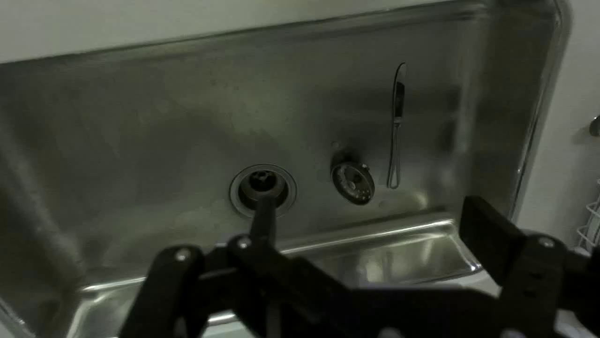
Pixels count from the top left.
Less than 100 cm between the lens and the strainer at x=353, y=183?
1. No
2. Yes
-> 2
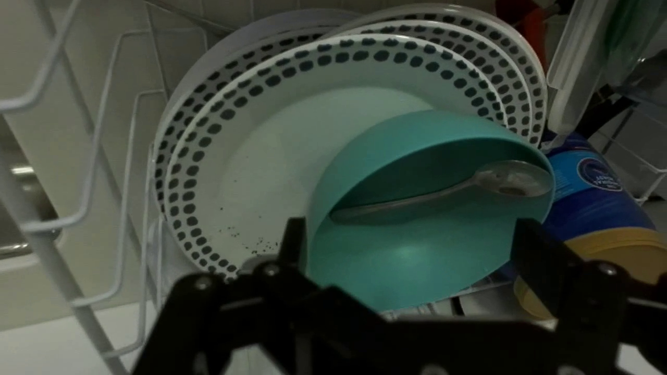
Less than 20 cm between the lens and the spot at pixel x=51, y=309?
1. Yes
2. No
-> 2
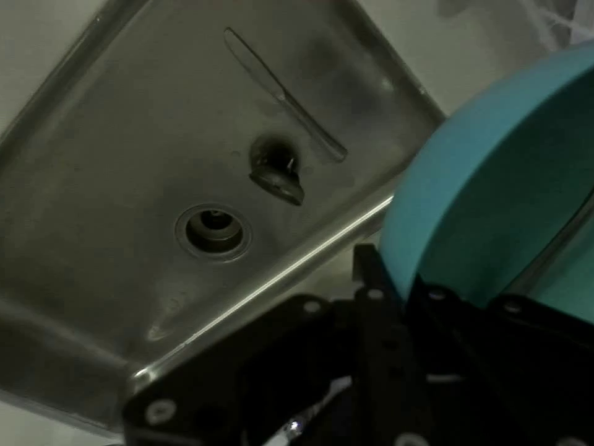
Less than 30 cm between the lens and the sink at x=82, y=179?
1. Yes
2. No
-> 2
